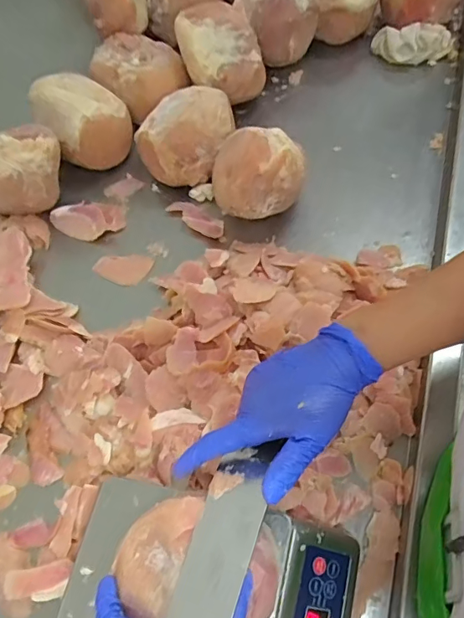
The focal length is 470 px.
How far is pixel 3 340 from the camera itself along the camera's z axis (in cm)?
64.4

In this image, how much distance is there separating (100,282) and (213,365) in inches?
10.39

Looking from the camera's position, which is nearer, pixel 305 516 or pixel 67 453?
pixel 305 516

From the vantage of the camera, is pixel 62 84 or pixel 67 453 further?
pixel 62 84

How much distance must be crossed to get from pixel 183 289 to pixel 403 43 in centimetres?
57.7

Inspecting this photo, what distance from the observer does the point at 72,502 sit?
0.529 metres

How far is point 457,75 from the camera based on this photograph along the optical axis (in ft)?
2.615

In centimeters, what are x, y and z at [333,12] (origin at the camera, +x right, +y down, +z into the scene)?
(17.3, -46.9, 84.5)

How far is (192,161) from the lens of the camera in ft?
2.357

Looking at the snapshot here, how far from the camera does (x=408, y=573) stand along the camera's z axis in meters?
0.426

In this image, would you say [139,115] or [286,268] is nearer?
[286,268]

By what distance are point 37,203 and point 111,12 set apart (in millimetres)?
348

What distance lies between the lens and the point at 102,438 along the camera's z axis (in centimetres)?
53.8

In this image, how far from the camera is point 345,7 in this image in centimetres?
83.9

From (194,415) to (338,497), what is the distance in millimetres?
188

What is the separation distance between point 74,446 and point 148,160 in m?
0.408

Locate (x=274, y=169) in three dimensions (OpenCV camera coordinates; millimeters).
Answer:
(55, -162, 608)

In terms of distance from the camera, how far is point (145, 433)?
0.504 metres

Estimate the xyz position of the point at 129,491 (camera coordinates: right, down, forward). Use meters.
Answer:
(-0.096, 0.176, 0.430)

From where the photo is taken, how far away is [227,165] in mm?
659

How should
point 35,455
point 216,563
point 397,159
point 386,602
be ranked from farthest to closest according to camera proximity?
point 397,159 → point 35,455 → point 386,602 → point 216,563

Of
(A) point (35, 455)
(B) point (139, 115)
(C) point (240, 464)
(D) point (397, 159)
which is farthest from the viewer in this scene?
(B) point (139, 115)

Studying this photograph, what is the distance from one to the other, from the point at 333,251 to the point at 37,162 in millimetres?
416
